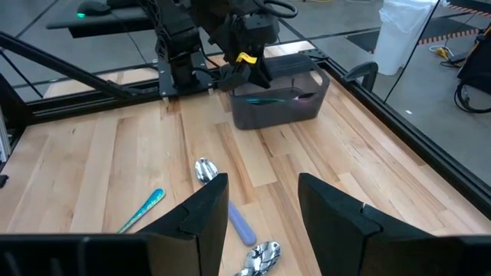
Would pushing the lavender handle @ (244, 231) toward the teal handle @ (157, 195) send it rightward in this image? no
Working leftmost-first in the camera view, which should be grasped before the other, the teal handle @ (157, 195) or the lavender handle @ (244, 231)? the teal handle
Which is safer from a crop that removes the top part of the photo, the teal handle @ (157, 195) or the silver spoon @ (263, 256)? the silver spoon
